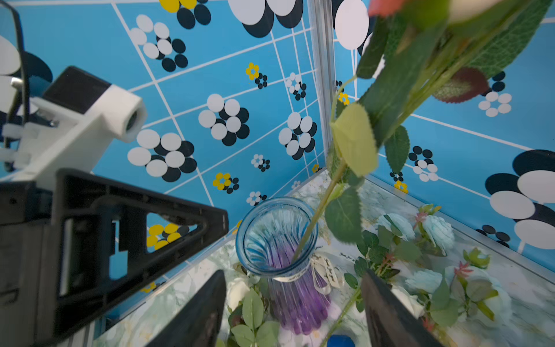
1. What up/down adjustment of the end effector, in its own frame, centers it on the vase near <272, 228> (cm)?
Down: 10.5 centimetres.
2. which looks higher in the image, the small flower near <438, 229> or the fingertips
The small flower near <438, 229>.
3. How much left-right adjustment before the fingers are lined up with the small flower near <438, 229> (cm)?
Right: 27.4 centimetres.
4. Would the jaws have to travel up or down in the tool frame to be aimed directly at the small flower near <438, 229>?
Down.
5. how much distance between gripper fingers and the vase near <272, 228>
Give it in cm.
18.4 centimetres.
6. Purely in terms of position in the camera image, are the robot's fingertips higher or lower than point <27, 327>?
Higher.
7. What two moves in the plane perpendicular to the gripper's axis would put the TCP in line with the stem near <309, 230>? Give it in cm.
Right: 2.1 centimetres; down: 5.8 centimetres.
